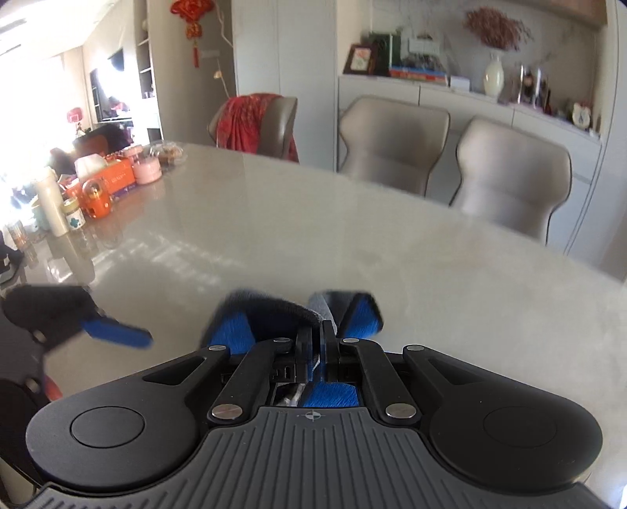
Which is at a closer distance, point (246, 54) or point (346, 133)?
point (346, 133)

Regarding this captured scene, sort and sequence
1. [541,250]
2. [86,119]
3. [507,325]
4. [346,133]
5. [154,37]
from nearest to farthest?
[507,325], [541,250], [346,133], [154,37], [86,119]

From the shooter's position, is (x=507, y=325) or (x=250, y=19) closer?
(x=507, y=325)

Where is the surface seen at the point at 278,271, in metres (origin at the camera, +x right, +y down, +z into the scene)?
(-0.049, 0.016, 0.401)

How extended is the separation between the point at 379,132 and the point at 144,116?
278.8 centimetres

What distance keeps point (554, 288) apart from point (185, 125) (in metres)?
3.194

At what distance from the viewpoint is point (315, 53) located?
1193 mm

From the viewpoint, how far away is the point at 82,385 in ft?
0.784

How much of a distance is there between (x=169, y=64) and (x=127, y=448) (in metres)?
3.236

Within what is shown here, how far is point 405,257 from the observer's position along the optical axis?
420mm

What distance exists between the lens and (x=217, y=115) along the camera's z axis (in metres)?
1.164

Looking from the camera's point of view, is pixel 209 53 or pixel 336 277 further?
pixel 209 53

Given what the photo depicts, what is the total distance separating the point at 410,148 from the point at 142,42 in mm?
2983

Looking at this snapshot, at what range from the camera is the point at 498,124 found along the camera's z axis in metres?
0.829

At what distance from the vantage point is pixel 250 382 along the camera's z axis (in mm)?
70

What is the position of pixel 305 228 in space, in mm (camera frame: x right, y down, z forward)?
(-14, -52, 487)

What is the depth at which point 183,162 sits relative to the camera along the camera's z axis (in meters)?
0.811

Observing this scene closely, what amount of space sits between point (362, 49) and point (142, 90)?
2521 mm

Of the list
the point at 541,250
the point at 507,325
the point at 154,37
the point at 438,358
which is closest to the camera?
the point at 438,358

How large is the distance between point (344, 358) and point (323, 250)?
346mm

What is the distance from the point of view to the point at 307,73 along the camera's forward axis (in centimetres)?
128.6

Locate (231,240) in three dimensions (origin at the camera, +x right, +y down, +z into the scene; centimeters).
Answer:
(-13.4, -3.1, 46.1)

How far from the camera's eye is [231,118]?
1133 millimetres
